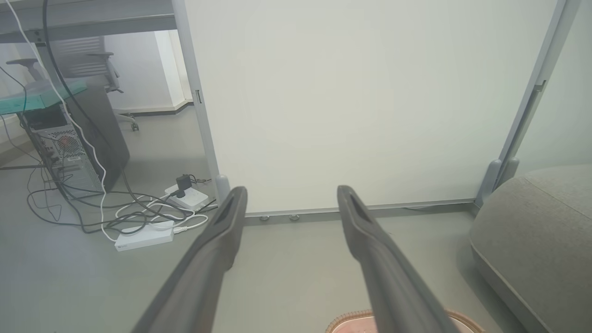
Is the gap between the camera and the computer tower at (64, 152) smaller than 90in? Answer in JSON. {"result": true}
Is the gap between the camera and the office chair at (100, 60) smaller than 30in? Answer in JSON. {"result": false}
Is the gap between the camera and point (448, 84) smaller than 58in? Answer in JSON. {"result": true}
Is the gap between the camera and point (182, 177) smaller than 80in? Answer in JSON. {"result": true}
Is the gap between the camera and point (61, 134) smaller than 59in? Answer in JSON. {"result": true}
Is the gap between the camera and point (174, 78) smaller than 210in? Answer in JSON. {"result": true}
